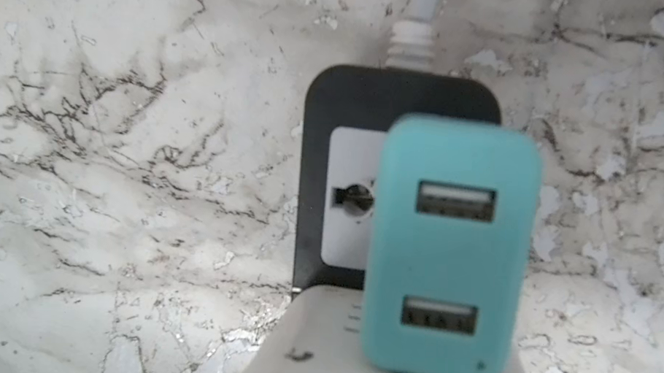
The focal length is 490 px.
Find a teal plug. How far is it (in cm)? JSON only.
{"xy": [459, 172], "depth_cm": 8.0}
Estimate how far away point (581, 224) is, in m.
0.164
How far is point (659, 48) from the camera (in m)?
0.155
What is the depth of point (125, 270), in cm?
18.0
